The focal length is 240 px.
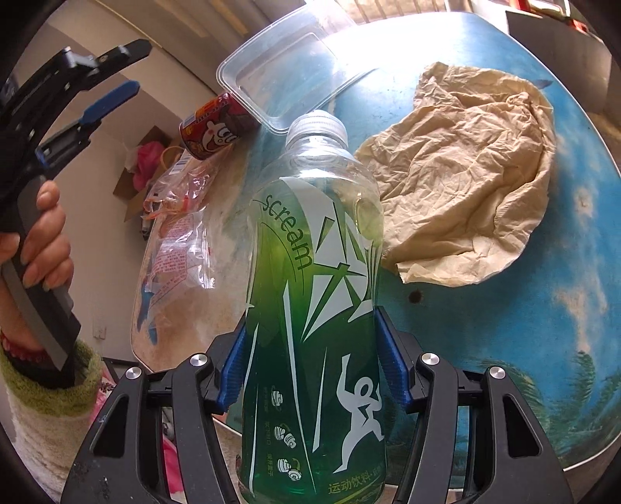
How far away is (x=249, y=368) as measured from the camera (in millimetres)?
89

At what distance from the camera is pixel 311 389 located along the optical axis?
0.260ft

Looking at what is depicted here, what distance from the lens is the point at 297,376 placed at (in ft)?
0.267

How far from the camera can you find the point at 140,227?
4.241 feet

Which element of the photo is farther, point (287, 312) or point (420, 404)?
point (287, 312)

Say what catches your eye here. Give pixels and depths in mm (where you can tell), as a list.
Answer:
- can (215, 129)
- clear printed wrapper (179, 236)
- lid (287, 65): 237 mm
- crumpled beige paper (473, 186)

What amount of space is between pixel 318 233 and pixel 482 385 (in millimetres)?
88

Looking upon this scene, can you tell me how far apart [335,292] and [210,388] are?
0.060 m

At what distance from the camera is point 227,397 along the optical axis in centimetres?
6.6

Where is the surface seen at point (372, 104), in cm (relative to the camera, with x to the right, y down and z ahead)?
(6.0, -16.5, 21.8)

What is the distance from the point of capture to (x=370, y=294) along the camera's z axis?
0.100 metres

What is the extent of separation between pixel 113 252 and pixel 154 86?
1.052 metres

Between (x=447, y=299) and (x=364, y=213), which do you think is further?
(x=447, y=299)

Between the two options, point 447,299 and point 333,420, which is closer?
point 333,420

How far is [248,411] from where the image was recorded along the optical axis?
0.080 m

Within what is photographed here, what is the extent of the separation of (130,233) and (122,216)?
0.454 ft

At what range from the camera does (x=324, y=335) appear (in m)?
0.088

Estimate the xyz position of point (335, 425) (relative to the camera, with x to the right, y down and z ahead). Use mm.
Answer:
(7, 65, 74)
